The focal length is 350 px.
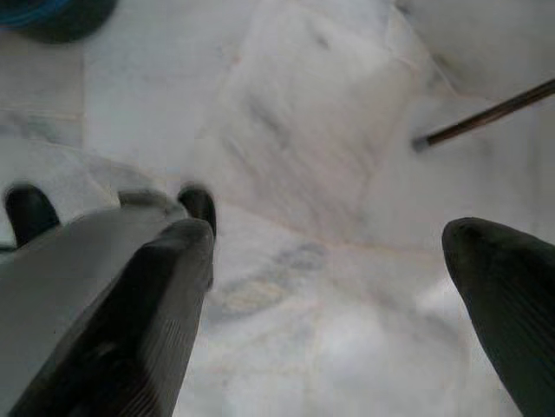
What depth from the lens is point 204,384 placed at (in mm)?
668

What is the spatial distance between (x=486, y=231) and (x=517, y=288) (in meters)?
0.017

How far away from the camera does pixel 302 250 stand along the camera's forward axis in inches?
25.81

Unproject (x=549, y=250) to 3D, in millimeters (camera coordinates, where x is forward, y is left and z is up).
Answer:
(70, -55, -9)

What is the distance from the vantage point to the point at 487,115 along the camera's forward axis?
581mm

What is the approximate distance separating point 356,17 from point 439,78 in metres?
0.192

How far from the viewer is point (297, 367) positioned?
2.249 feet

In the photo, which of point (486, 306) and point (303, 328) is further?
point (303, 328)

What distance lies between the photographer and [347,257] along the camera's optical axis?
668 millimetres

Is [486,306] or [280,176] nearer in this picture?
[486,306]

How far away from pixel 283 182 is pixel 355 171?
0.137m

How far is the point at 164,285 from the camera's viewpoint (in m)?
0.063

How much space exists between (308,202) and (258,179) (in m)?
0.101

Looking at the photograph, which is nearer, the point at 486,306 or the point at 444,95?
the point at 486,306

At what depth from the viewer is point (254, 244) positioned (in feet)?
2.114

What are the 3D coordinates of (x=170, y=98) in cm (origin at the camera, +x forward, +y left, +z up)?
(60.7, 18.3, 18.8)

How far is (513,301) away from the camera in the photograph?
0.069 metres

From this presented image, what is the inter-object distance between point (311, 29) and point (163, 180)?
1.222ft

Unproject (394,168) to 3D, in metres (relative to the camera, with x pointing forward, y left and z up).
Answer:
(0.660, -0.224, 0.074)

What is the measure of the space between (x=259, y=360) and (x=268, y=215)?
0.281 m

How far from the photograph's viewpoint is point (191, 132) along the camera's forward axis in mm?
616
